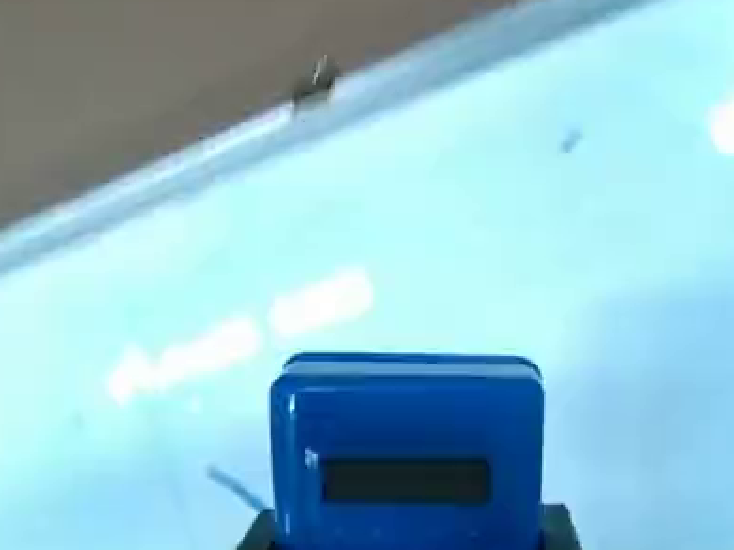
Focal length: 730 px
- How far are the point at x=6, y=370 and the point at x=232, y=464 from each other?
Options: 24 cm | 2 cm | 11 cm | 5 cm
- 11 cm
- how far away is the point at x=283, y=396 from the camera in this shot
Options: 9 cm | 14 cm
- 14 cm
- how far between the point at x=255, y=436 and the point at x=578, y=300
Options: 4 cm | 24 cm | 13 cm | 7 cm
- 13 cm
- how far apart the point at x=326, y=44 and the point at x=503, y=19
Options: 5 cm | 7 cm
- 7 cm
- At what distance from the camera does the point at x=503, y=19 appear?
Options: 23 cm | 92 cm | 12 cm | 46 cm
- 23 cm
